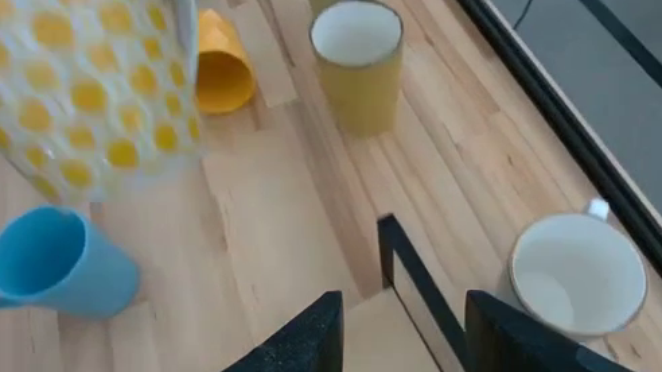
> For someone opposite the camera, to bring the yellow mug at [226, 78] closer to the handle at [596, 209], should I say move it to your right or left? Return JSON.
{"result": "left"}
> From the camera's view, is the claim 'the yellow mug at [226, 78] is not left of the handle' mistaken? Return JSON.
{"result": "yes"}
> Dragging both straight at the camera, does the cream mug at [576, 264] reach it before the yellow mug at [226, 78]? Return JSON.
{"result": "yes"}
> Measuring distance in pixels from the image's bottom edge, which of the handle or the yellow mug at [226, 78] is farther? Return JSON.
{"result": "the yellow mug"}
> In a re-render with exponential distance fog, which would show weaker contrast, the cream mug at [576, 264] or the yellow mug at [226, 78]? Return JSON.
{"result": "the yellow mug"}
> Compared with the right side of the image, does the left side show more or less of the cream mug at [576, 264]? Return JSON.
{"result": "less"}
